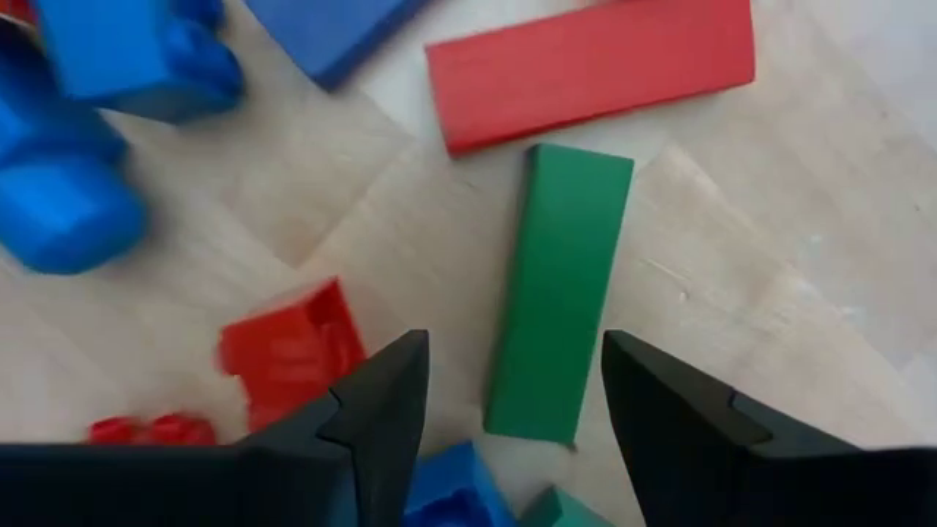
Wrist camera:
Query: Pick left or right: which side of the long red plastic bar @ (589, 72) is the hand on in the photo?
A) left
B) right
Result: A) left
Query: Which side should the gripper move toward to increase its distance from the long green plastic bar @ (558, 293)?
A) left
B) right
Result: A) left
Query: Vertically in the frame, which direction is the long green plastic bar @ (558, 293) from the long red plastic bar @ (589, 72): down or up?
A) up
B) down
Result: B) down
